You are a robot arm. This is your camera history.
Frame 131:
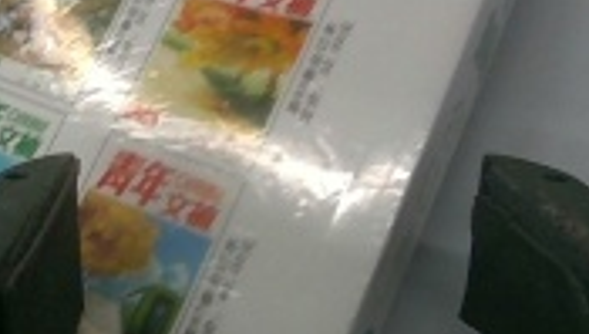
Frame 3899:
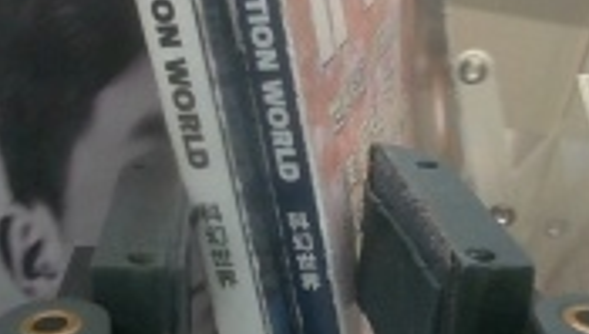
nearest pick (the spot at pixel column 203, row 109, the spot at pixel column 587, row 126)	spot at pixel column 203, row 109
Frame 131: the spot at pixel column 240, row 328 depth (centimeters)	9.1
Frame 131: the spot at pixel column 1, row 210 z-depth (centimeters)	7.7
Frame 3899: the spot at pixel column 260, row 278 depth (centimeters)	8.8
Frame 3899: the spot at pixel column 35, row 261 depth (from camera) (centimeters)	16.2
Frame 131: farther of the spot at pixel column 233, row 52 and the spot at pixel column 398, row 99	spot at pixel column 233, row 52
